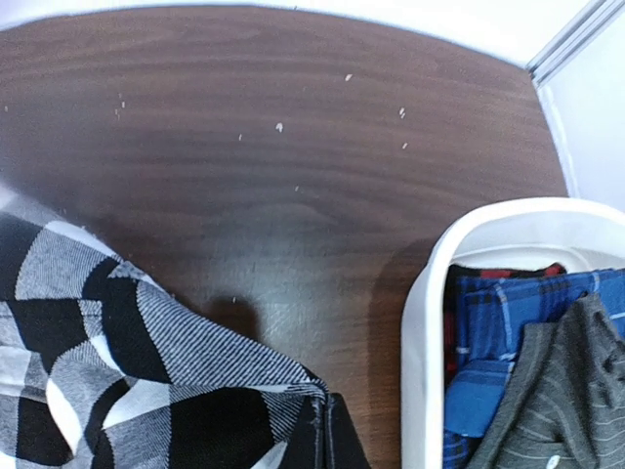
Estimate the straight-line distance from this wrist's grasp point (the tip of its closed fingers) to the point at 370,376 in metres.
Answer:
0.135

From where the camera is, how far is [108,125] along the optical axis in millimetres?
225

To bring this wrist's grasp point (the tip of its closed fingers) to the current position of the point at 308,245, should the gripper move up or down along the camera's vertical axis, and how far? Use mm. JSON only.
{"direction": "up", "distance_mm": 45}

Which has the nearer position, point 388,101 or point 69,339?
point 69,339

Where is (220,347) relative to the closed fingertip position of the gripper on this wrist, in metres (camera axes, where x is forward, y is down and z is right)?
(0.010, -0.016, -0.034)

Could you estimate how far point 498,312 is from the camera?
18.6cm

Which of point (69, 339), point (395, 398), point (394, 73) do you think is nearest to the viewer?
point (69, 339)

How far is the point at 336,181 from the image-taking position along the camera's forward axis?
24.8cm

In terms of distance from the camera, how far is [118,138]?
224mm

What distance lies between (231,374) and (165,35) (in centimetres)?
31.0

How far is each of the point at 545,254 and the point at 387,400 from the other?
18.5 cm

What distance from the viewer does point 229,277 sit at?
8.45 inches

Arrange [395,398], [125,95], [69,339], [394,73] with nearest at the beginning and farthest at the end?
[69,339] < [395,398] < [125,95] < [394,73]

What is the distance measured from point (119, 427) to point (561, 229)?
324 mm

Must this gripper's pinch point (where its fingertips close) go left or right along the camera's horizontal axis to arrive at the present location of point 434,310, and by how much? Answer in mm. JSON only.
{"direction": "right", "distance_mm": 55}

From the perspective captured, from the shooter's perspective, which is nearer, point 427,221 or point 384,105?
point 427,221

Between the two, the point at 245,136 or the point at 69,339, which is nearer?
the point at 69,339

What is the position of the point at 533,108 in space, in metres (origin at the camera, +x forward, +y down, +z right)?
(0.332, -0.153, 0.269)

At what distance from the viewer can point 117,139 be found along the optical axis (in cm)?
22.3

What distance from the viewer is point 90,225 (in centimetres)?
20.3

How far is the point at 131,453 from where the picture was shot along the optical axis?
4.97 inches

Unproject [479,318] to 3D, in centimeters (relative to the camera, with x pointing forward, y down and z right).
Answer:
(18.9, 5.4, 10.3)

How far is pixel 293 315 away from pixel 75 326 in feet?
0.452

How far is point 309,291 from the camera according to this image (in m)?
0.222

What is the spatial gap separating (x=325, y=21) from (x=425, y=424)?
35.6 centimetres

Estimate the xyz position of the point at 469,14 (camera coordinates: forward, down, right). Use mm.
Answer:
(320, -271, 189)

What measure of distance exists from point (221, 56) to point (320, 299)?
0.742 feet
